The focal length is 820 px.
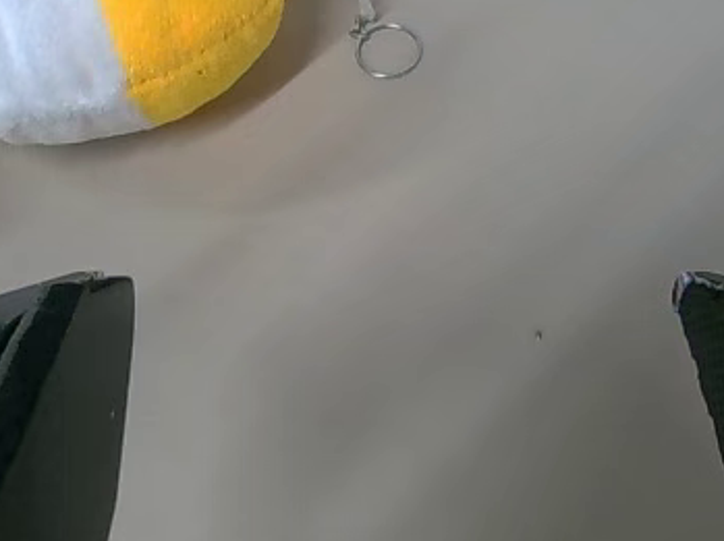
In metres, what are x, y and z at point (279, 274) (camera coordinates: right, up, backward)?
(-0.019, -0.001, -0.181)

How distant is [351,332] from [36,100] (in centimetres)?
8.3

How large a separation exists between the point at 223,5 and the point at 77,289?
0.353ft

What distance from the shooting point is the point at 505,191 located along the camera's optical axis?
18.6 cm

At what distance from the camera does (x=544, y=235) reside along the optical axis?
179 mm

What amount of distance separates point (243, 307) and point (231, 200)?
0.03 m

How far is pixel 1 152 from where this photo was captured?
20.0cm

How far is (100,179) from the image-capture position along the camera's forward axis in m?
0.20

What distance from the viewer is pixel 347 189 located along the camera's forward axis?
19.0cm

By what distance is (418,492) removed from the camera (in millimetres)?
149

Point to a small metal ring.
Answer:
[386,48]

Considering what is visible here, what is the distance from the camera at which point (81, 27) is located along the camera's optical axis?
16.3cm

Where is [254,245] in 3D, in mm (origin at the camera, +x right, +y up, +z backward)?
(-25, 6, -186)

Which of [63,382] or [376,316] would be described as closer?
[63,382]

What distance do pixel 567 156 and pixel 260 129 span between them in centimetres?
7.3

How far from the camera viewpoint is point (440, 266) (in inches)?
7.02
